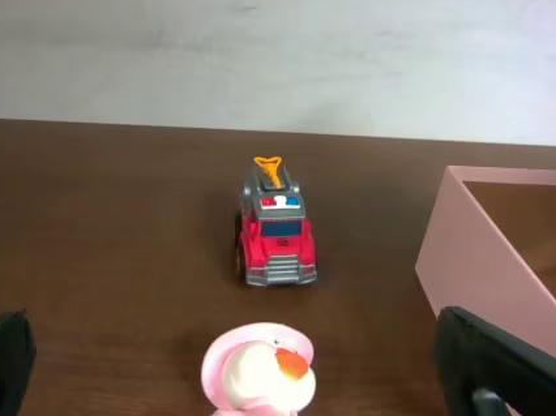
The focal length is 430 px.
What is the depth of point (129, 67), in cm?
59.8
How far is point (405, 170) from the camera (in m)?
0.53
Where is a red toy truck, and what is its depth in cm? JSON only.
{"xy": [277, 253], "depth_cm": 33.4}
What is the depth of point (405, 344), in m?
0.30
